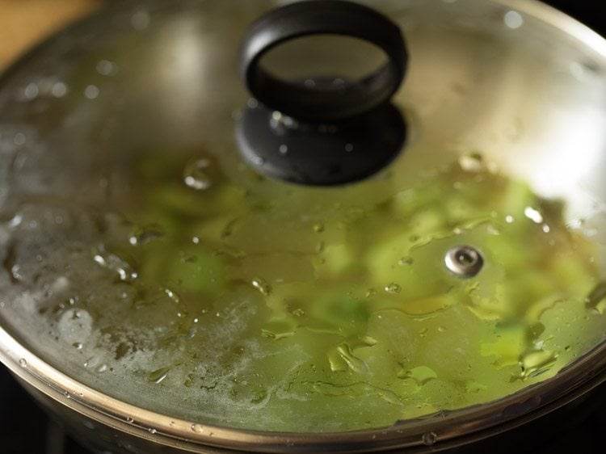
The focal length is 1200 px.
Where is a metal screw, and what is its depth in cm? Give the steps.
Location: (464, 261)
Opposite edges: (444, 257), (483, 265)
Span in the image = sqrt((483 - 444)^2 + (265 - 257)^2) = 40 px
Physical span: about 1.4 cm
Distance = focal length * physical span / span in the image = 1200 * 1.4 / 40 = 42.0 cm
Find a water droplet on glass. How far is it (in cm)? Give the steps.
Location: (115, 264)
Opposite edges: (94, 251), (136, 278)
Span in the image = sqrt((136 - 94)^2 + (278 - 251)^2) = 50 px
Physical span: about 1.8 cm
Distance = focal length * physical span / span in the image = 1200 * 1.8 / 50 = 43.2 cm
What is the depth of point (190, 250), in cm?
42.9
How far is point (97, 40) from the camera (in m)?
0.509
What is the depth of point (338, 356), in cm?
39.4
